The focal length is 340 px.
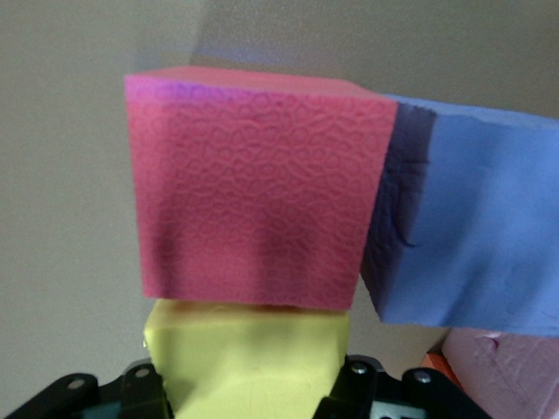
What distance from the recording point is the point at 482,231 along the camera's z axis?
3.39 inches

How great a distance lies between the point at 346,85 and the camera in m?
0.105

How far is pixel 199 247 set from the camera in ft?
0.270

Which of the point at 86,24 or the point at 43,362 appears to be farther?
the point at 43,362

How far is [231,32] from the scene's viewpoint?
0.120 meters

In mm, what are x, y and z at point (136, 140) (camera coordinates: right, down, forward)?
(-30, -15, 70)

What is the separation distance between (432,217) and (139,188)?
71mm

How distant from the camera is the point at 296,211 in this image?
78 mm

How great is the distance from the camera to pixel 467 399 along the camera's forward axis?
0.314 feet

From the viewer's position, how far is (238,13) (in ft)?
0.387

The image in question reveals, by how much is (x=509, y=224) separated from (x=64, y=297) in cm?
19.1

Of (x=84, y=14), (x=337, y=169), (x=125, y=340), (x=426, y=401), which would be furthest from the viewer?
(x=125, y=340)

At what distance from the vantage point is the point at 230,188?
7.5 centimetres

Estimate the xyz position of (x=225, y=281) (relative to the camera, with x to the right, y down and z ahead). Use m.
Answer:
(-0.014, 0.018, 0.087)

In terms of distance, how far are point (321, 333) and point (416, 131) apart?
63 mm

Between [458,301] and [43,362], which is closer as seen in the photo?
[458,301]

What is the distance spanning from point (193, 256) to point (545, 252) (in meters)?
0.092

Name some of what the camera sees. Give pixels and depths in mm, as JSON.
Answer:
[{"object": "yellow block", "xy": [249, 359], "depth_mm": 103}, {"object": "red block", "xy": [254, 188], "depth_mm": 75}]
